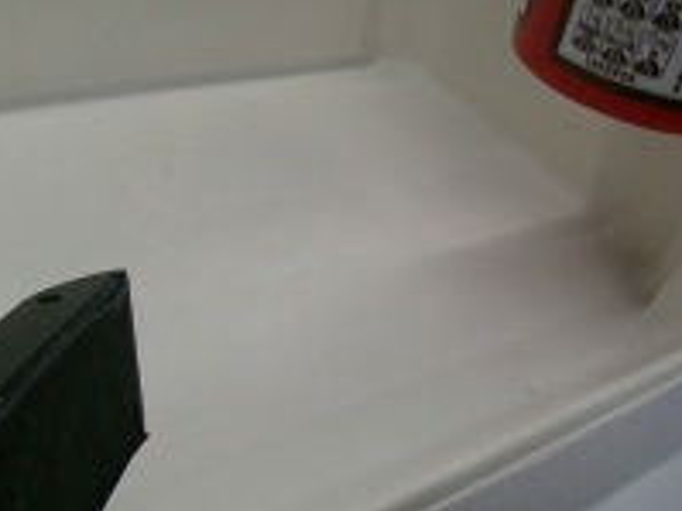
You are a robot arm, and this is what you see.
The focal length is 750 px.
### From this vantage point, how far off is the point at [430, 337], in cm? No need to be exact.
The point at [430, 337] sits about 20 centimetres away.

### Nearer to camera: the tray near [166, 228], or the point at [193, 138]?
The tray near [166, 228], I think.

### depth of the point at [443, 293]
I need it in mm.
Looks like 210 millimetres.

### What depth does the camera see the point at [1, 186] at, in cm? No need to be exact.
Somewhere near 22 centimetres.

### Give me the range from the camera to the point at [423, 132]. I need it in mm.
273 millimetres from the camera.

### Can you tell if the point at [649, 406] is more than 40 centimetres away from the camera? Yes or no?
no

